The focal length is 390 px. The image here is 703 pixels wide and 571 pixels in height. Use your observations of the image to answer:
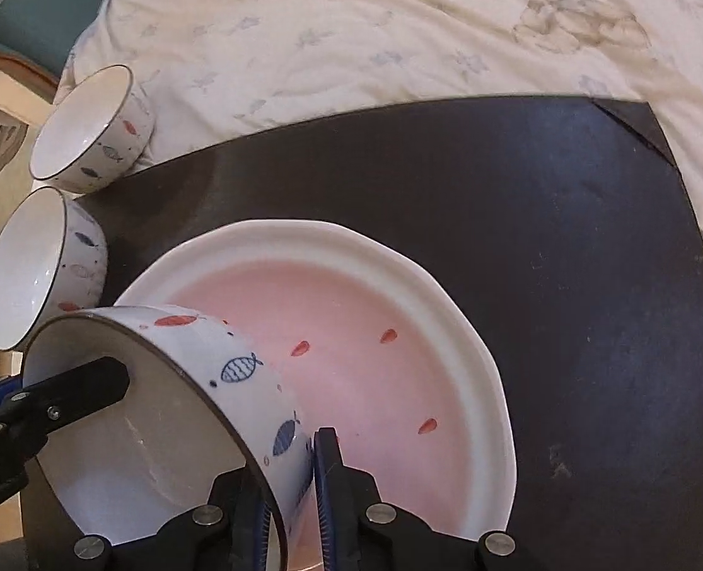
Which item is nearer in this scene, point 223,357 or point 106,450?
point 223,357

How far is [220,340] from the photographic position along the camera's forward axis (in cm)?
10.1

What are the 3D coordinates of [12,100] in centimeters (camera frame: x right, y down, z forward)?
(-70.8, -45.8, 53.9)

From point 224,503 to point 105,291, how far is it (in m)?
0.21

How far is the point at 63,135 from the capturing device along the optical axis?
0.822ft

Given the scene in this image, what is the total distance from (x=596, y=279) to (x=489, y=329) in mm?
61

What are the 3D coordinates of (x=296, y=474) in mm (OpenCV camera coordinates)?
(-14, 52, 98)

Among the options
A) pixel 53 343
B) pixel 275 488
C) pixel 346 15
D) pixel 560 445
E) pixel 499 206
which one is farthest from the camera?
pixel 346 15

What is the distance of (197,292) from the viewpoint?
0.543ft

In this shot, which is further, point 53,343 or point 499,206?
point 499,206

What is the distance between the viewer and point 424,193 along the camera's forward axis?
7.59 inches

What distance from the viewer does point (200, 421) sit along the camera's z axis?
0.14 meters

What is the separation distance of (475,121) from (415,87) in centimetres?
4.5

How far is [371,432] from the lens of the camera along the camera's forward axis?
0.15m

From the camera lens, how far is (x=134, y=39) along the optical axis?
0.32 m

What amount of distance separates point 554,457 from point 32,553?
1.273ft

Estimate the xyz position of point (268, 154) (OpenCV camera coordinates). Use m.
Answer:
(-0.048, -0.081, 0.225)

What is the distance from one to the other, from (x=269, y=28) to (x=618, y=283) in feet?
1.00

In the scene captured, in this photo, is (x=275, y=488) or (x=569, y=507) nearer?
(x=275, y=488)

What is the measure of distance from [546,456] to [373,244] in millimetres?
117

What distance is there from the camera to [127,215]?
0.799 feet

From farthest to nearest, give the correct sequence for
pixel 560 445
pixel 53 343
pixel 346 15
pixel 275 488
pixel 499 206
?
pixel 346 15 > pixel 499 206 > pixel 560 445 > pixel 53 343 > pixel 275 488

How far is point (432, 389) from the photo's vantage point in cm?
13.6
